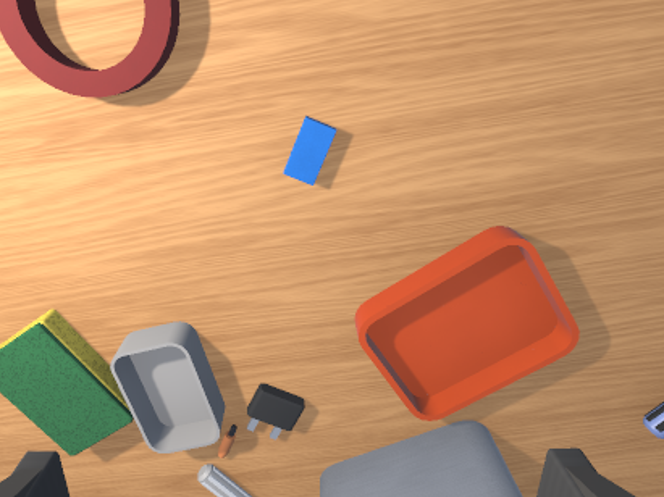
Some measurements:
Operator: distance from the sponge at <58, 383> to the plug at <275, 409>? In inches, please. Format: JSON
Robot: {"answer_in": 6.9}
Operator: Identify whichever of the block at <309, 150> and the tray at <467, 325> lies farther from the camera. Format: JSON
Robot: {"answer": "tray"}
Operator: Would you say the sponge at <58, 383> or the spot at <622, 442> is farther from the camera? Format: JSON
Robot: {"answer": "spot at <622, 442>"}
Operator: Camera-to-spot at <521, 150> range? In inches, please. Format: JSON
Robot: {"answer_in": 14.4}
